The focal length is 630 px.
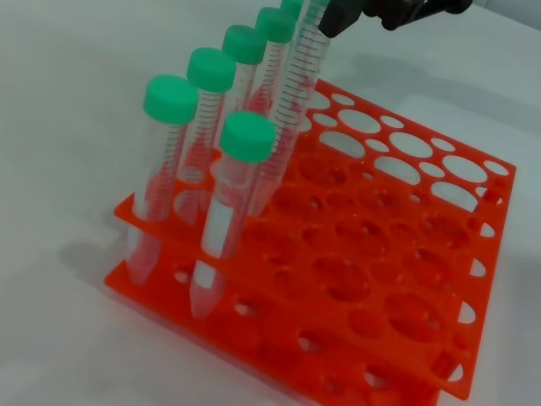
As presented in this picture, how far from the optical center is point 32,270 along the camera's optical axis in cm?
31.1

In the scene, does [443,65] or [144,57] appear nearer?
[144,57]

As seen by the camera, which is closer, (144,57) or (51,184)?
(51,184)

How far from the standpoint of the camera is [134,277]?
1.007 ft

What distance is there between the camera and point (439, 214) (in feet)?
1.196

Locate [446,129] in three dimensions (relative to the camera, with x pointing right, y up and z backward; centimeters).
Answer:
(15.3, 6.4, -54.9)

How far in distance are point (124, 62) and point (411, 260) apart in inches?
11.16

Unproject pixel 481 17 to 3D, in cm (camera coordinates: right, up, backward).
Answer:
(27.3, 24.1, -81.7)

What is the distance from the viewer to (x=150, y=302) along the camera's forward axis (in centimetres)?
30.5

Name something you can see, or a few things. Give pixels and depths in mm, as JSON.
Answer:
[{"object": "tube", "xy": [299, 80], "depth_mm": 303}, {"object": "rack", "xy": [259, 350], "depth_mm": 300}]

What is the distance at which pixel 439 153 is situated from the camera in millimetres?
394

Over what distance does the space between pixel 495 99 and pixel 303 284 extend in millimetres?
430

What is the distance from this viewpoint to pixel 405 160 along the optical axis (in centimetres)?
38.3

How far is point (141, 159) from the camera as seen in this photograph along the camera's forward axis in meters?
0.270

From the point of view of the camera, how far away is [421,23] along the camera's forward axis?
73.9 centimetres

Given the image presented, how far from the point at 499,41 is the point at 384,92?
0.270 metres

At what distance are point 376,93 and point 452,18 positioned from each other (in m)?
0.283

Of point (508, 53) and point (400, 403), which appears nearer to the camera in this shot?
point (400, 403)
